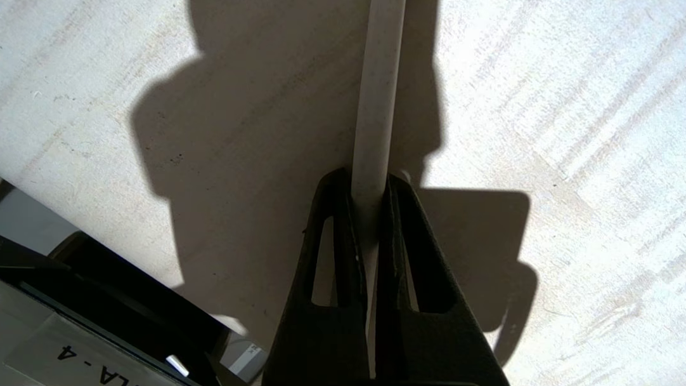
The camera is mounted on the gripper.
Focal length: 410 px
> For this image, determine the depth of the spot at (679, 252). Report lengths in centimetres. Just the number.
11.2
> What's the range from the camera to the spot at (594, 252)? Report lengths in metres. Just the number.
0.112
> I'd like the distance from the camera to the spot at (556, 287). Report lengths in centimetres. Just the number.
11.8
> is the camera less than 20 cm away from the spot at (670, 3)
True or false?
true
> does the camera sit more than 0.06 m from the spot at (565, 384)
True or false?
true
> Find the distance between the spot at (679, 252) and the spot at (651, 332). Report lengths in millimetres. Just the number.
29
